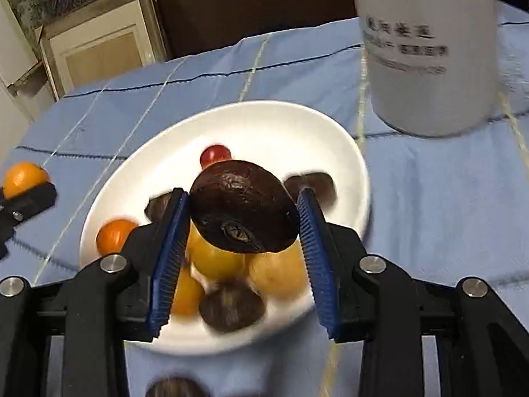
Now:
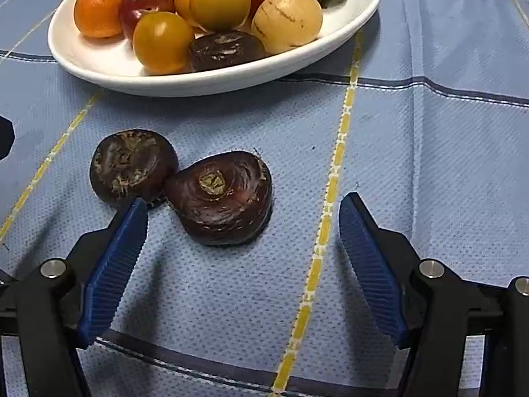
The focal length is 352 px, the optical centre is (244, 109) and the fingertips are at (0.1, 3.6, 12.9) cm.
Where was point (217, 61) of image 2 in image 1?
[225, 326]
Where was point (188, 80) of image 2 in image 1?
[206, 344]
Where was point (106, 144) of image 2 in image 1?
[153, 389]
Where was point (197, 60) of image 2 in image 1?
[209, 323]
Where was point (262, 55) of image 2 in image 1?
[261, 312]
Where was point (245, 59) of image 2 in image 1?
[247, 321]
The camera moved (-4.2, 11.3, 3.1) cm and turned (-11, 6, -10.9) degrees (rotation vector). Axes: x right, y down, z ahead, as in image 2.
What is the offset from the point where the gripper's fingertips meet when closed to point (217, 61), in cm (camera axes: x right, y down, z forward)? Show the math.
Match in image 1: (225, 326)
Lens distortion: too large to triangulate
Estimated depth ≈ 17.7 cm
Right of the camera = (x - centre x) · depth / focal length = (217 - 244) · 17.7 / 352 = -1.4 cm
Down from the camera = (y - centre y) · depth / focal length = (61 - 109) · 17.7 / 352 = -2.4 cm
Offset = (right, down, depth) - fingertips = (-1.4, -2.4, 17.7) - (0.1, 3.6, 12.9) = (-1.5, -6.0, 4.8) cm
Between the fingers? no
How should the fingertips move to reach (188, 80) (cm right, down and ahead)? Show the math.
Match in image 1: (206, 344)
Lens distortion: too large to triangulate
Estimated depth ≈ 16.3 cm
Right of the camera = (x - centre x) · depth / focal length = (188 - 244) · 16.3 / 352 = -2.6 cm
Down from the camera = (y - centre y) · depth / focal length = (80 - 109) · 16.3 / 352 = -1.3 cm
Offset = (right, down, depth) - fingertips = (-2.6, -1.3, 16.3) - (0.1, 3.6, 12.9) = (-2.7, -4.9, 3.4) cm
Between the fingers? no
